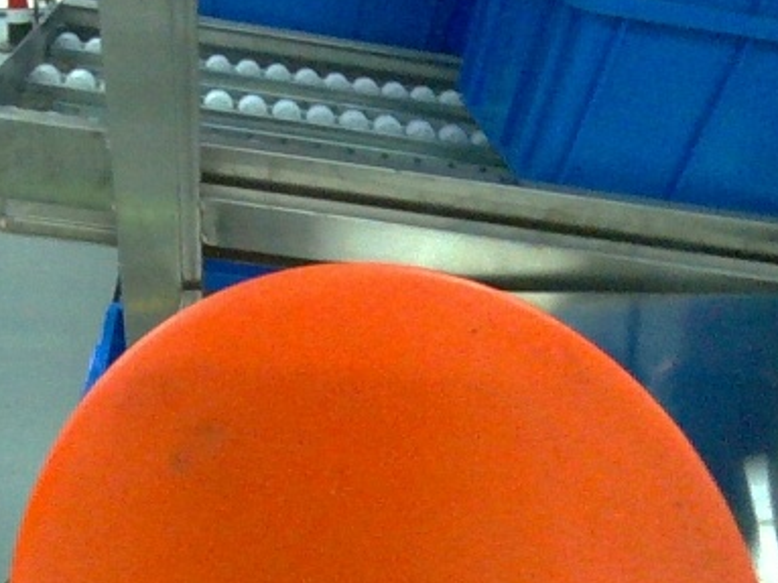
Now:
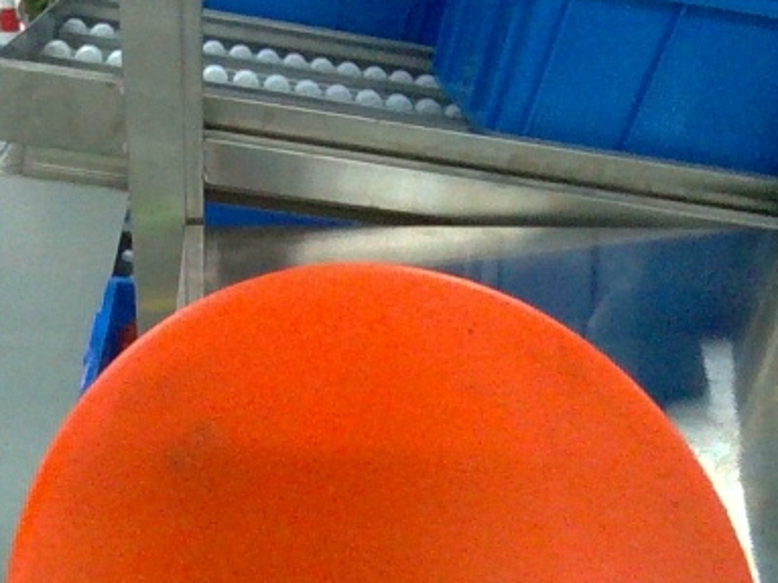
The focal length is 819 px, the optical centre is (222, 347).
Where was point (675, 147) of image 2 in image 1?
[730, 192]
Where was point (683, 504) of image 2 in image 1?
on the gripper
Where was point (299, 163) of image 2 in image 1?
[309, 223]
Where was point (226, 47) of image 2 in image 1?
[232, 62]
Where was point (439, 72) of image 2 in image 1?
[465, 91]
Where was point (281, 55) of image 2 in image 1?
[292, 70]
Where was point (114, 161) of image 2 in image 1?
[102, 215]
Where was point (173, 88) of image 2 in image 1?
[166, 144]
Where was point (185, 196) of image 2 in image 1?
[181, 259]
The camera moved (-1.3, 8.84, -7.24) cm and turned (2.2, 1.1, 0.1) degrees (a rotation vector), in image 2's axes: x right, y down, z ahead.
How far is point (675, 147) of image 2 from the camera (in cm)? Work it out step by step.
Same point in image 1: (730, 192)
Lens distortion: small
With the camera's turn undone = (730, 192) rotated by (-2.2, -1.1, -0.1) degrees = (705, 225)
Disparity in y = 225 − 147 = 78 px
Pixels from centre = 225 − 347 = -122 px
Depth = (focal length × move down − pixels from centre × move ahead) ÷ disparity = (819 × 8.84 − (-122) × (-7.24)) ÷ 78 = (7239.96 − 883.28) ÷ 78 = 6356.68 ÷ 78 = 81.5 cm
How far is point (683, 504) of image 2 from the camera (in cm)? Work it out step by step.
Same point in image 1: it moves with the camera, so can't triangulate
Estimated depth ≈ 6.8 cm
